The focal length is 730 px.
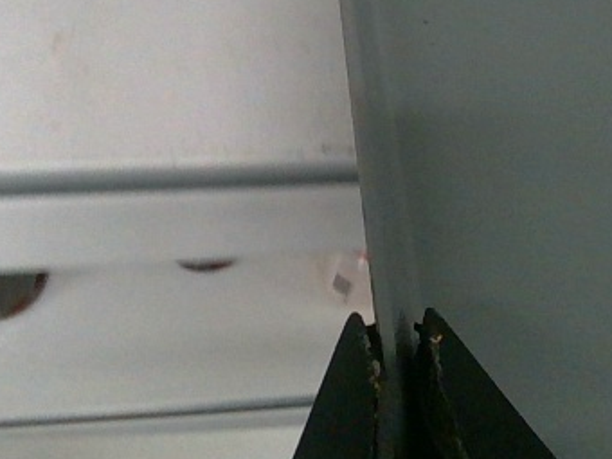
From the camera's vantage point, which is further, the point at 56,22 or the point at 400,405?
the point at 56,22

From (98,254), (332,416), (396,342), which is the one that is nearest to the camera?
(332,416)

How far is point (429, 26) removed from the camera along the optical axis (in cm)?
13.2

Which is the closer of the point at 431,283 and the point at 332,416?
the point at 332,416

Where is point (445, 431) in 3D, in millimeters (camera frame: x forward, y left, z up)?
(81, -15, -22)

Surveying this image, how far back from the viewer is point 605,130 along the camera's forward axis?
12.4cm

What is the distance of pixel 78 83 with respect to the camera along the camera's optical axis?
0.23m

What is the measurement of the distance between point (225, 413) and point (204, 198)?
30.2 centimetres

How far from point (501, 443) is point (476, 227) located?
0.05m

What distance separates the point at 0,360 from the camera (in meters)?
0.49

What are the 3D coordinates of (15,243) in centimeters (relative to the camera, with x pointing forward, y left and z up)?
(22.7, 9.0, -0.4)

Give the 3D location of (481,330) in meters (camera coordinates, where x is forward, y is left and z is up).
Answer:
(0.106, -0.025, -0.015)

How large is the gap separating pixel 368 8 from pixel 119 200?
4.52 inches

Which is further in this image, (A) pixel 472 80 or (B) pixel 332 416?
(A) pixel 472 80

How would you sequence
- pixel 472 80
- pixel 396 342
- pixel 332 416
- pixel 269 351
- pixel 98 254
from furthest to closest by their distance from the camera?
pixel 269 351 > pixel 98 254 > pixel 472 80 > pixel 396 342 > pixel 332 416

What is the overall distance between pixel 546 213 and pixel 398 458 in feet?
0.16

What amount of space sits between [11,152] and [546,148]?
0.16 m

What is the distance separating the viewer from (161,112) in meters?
0.23

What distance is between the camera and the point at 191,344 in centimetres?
50.5

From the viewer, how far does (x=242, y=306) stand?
0.52 metres

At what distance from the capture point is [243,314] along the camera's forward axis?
0.52 meters

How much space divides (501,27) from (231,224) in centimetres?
12.0

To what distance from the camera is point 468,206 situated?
0.12 m
